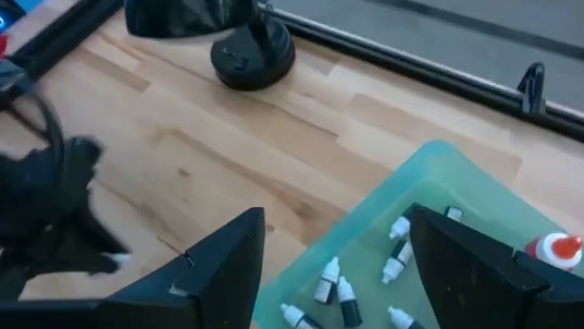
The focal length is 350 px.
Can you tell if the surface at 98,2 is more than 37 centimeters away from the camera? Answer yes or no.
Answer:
Yes.
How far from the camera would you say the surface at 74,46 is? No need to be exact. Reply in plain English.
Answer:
The camera is separated from the surface at 74,46 by 66 centimeters.
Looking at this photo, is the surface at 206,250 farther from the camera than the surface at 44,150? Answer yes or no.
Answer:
No.
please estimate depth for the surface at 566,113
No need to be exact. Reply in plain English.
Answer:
The range from the camera to the surface at 566,113 is 40 centimeters.
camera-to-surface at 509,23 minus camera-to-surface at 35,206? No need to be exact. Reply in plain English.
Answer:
Subtracting the depth of the surface at 35,206 from that of the surface at 509,23 gives 136 centimeters.
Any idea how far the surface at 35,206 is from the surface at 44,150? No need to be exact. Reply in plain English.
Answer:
The surface at 44,150 lies at a distance from the surface at 35,206 of about 5 centimeters.
